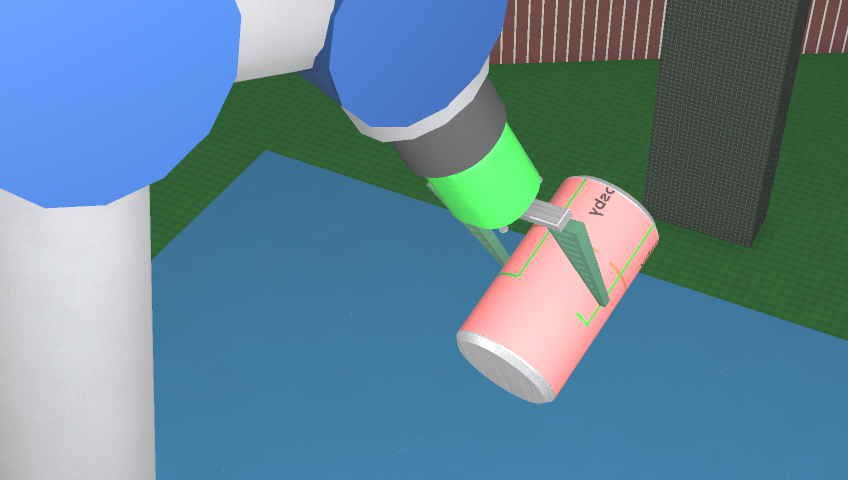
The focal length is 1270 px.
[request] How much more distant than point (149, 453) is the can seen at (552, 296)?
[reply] 0.162 meters.
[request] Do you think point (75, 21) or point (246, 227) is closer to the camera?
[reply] Point (75, 21).
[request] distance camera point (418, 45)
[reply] 0.536 meters.
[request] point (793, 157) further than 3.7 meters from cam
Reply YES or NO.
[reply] NO.
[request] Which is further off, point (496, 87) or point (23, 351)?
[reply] Point (496, 87).
